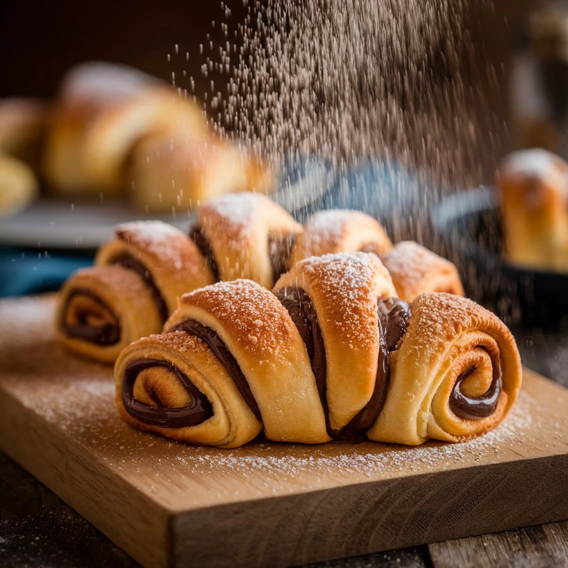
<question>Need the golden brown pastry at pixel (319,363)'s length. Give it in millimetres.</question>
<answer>125 mm</answer>
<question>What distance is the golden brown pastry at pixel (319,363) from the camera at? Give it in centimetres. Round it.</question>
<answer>40 cm</answer>
